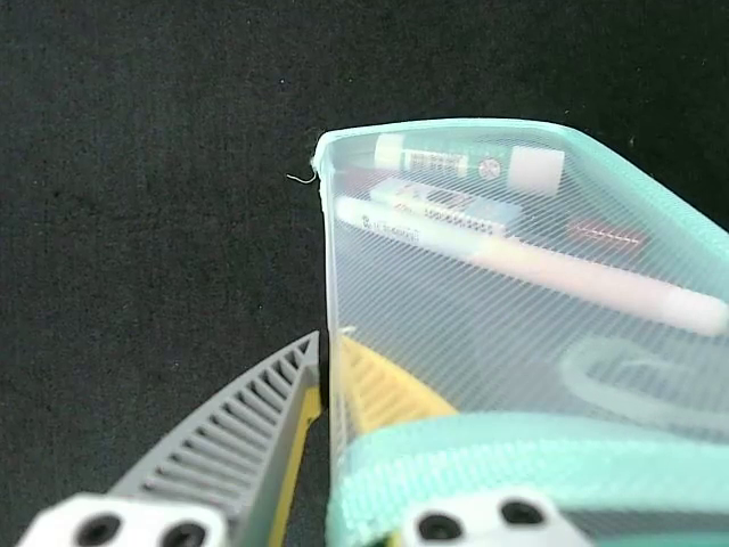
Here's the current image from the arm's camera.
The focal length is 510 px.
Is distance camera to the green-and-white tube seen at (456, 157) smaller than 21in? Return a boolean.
true

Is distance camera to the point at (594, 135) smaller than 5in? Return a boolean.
false

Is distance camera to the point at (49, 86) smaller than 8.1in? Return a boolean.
false

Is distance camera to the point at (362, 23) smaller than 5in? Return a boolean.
false

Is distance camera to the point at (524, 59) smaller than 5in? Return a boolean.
false

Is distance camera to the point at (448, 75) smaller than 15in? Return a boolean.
true

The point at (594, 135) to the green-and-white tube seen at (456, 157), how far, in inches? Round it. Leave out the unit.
3

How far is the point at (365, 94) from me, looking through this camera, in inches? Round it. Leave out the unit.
10

